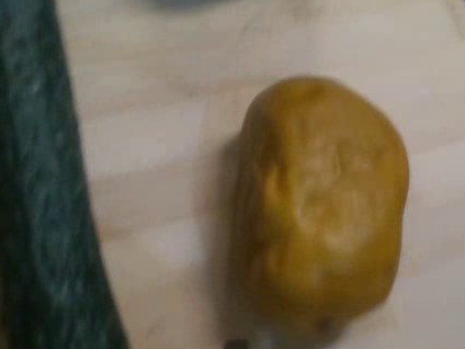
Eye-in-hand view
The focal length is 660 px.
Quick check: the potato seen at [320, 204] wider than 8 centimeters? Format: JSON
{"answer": false}
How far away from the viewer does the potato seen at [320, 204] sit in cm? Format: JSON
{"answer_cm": 21.4}
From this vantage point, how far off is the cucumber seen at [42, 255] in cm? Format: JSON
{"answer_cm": 20.7}
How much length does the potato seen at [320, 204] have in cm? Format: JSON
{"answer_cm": 9.6}
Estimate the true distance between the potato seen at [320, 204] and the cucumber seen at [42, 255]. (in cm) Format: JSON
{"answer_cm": 8.9}
